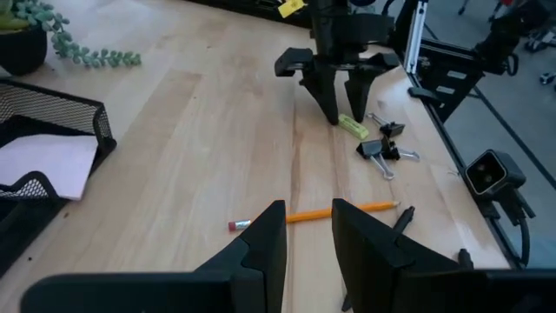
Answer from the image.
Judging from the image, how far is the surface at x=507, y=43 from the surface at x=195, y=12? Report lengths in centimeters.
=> 68.7
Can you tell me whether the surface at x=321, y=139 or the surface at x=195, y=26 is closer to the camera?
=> surface at x=321, y=139
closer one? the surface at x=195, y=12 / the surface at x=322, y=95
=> surface at x=322, y=95
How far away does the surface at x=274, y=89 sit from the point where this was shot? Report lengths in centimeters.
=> 42.4
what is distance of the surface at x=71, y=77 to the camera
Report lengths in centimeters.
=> 35.1
